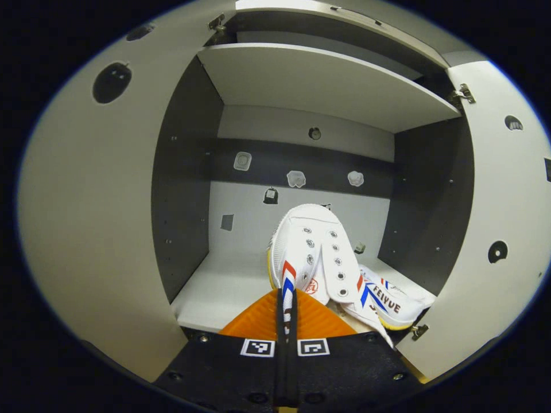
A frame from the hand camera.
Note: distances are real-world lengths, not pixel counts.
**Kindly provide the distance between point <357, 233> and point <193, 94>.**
511 mm

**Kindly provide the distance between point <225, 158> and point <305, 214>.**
288 mm

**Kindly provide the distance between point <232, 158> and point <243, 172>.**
44 mm

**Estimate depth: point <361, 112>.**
334 mm

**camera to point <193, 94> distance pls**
210 mm

